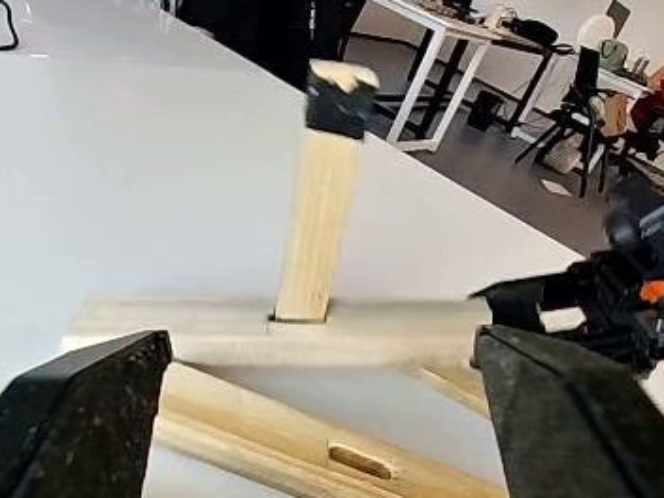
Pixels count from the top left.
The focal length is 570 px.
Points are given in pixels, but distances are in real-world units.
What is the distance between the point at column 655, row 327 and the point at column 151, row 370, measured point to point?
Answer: 0.27 m
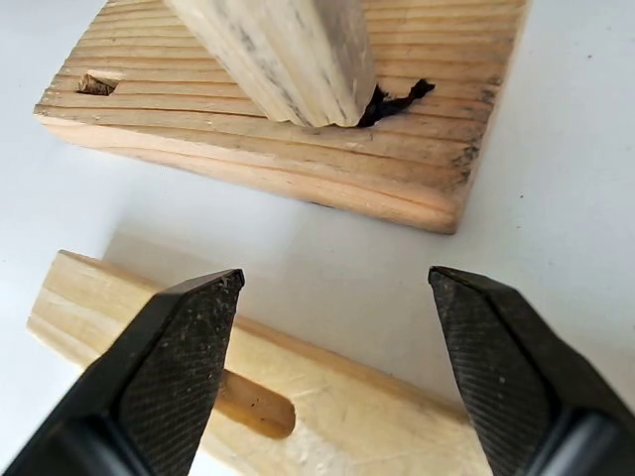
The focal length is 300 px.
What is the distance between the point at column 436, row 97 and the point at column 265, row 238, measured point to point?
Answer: 0.09 m
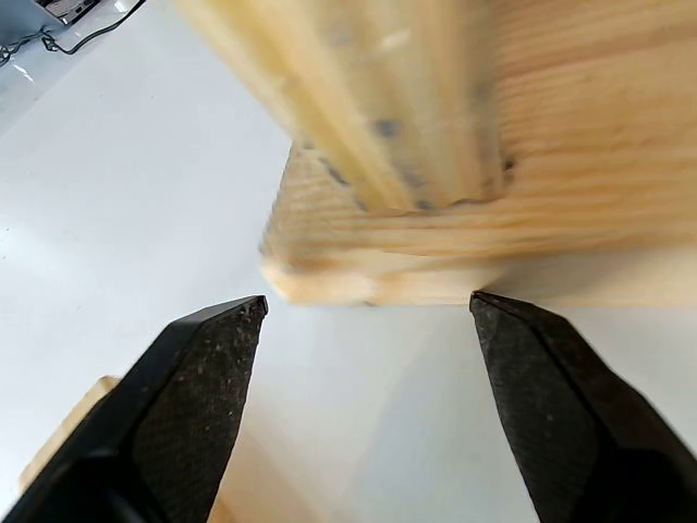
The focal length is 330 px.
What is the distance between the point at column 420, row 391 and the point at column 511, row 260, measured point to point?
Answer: 0.04 m
